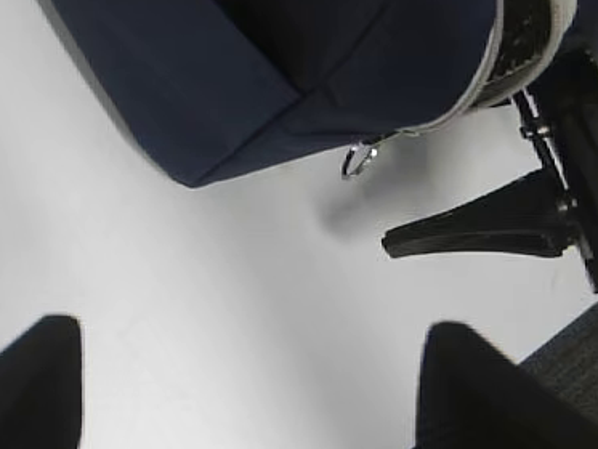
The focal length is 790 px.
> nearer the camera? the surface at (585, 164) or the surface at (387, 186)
the surface at (585, 164)
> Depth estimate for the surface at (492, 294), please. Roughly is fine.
15 inches
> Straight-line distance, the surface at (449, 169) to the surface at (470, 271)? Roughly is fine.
2 inches
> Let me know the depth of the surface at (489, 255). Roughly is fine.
16 inches
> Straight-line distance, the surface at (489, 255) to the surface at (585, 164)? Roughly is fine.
5 inches
